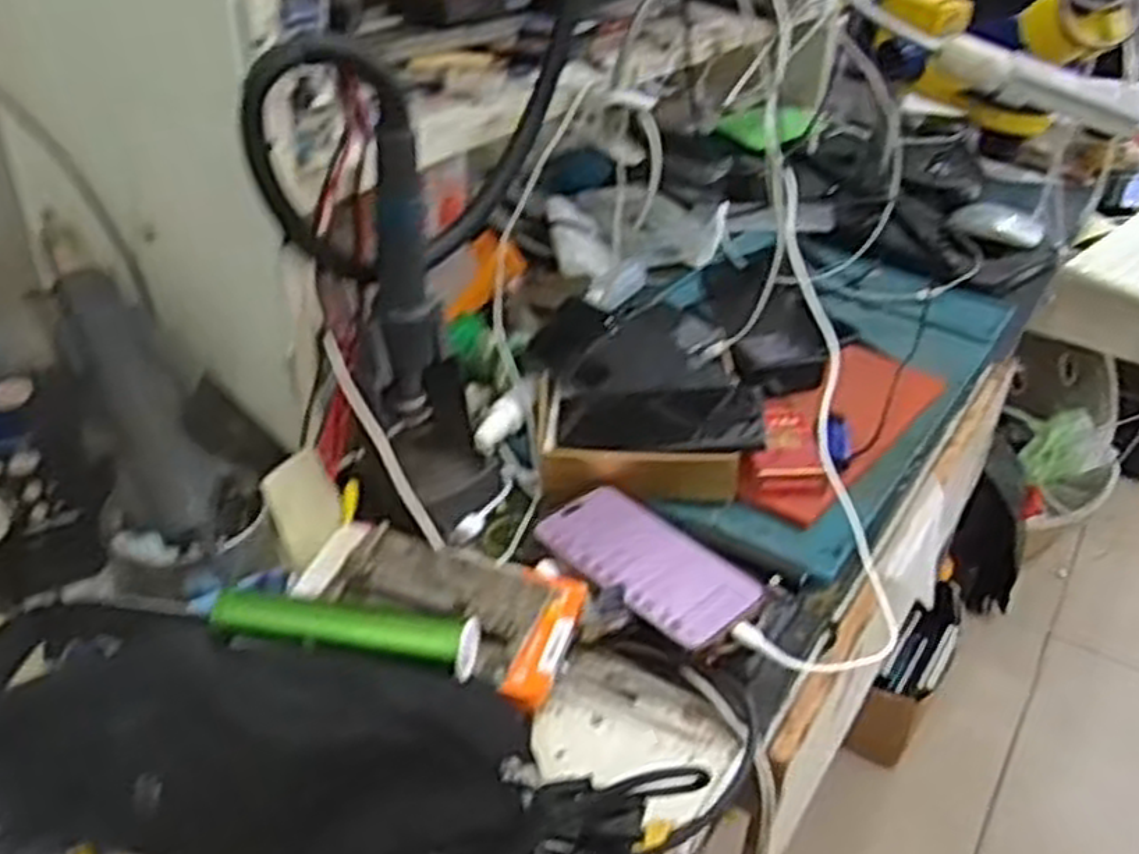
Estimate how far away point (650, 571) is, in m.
0.695
